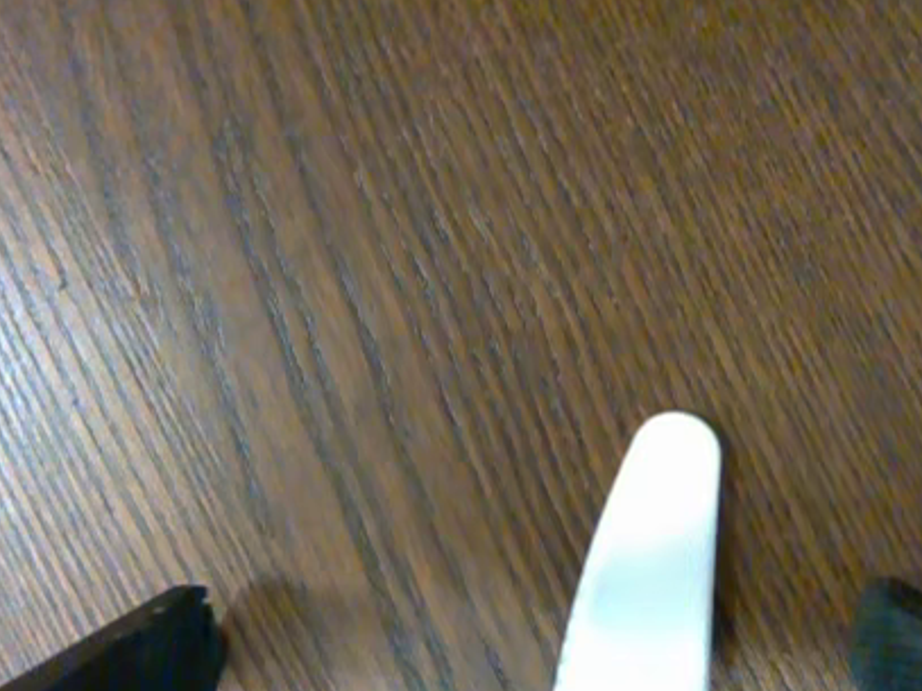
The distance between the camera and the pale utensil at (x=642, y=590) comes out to ten centimetres.
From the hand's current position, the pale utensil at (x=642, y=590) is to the right.
